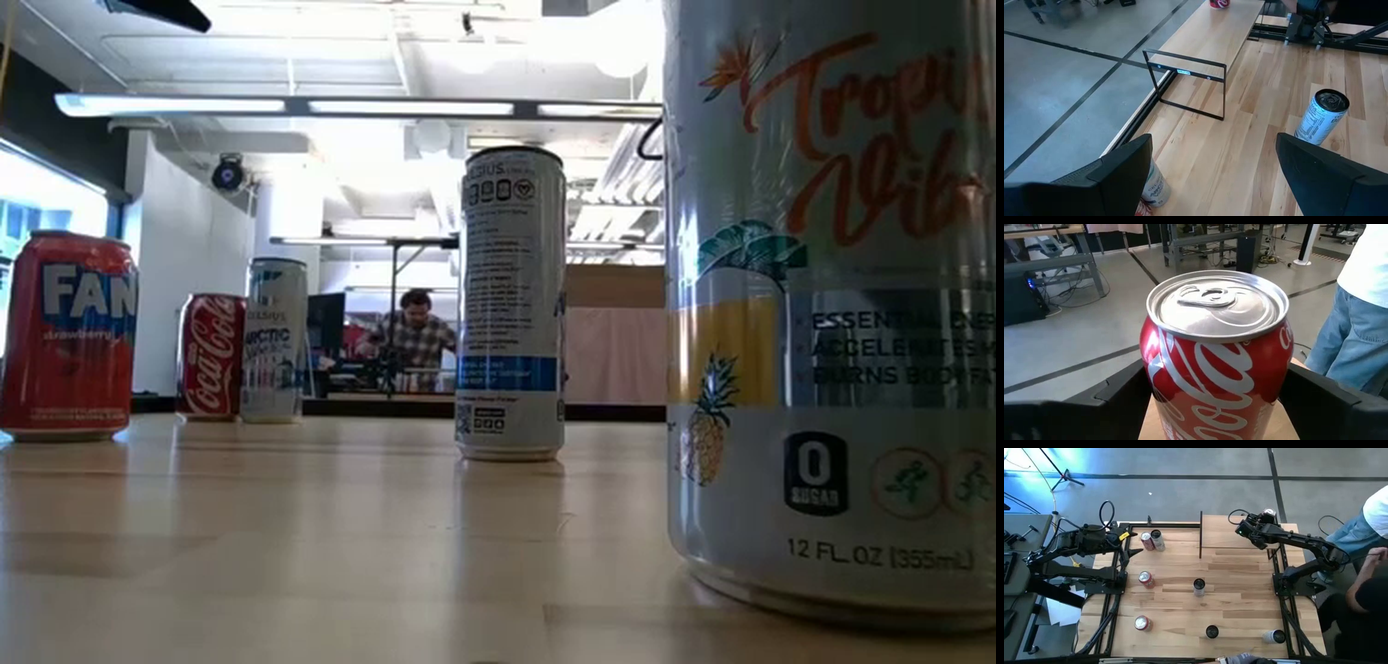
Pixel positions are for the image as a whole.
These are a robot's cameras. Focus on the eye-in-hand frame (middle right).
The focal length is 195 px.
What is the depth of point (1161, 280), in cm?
288.2
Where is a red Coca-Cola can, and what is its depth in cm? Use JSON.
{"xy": [1218, 362], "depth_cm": 6.6}
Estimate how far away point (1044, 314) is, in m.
2.183
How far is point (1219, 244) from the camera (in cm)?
352.0
